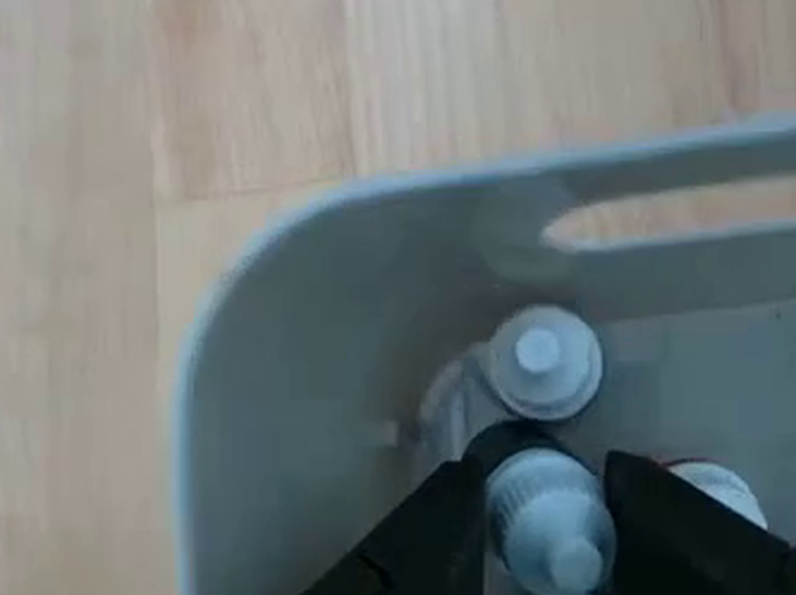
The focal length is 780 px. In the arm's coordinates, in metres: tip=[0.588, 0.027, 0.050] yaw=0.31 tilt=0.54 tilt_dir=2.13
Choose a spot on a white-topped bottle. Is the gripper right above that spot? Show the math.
White-topped bottle: at (543, 359)
Going straight down, the gripper lands at: (539, 476)
Offset right in the picture ≈ 0.001 m
Offset up in the picture ≈ 0.016 m
Picture right, in the arm's axes = (cos(yaw), sin(yaw)) = (cos(0.31), sin(0.31)) = (0.952, 0.305)
Picture up, in the arm's axes = (-sin(yaw), cos(yaw)) = (-0.305, 0.952)
Move = offset right * picture right + offset up * picture up = 0.001 * (0.952, 0.305) + 0.016 * (-0.305, 0.952) = (-0.004, 0.016) m
Goal = tip + move = (0.588, 0.027) + (-0.004, 0.016) = (0.584, 0.043) m
Distance to move = sqrt((-0.004)^2 + 0.016^2) = 0.016 m
Lined up (within 0.02 m)? 0.016 < 0.02, so yes
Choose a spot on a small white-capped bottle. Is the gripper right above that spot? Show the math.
Small white-capped bottle: at (548, 514)
Going straight down, the gripper lands at: (539, 476)
Offset right in the picture ≈ 0.002 m
Offset up in the picture ≈ -0.005 m
Picture right, in the arm's axes = (cos(yaw), sin(yaw)) = (cos(0.31), sin(0.31)) = (0.952, 0.305)
Picture up, in the arm's axes = (-sin(yaw), cos(yaw)) = (-0.305, 0.952)
Move = offset right * picture right + offset up * picture up = 0.002 * (0.952, 0.305) + (-0.005) * (-0.305, 0.952) = (0.003, -0.004) m
Goal = tip + move = (0.588, 0.027) + (0.003, -0.004) = (0.591, 0.023) m
Distance to move = sqrt(0.003^2 + (-0.004)^2) = 0.005 m
Lined up (within 0.02 m)? 0.005 < 0.02, so yes
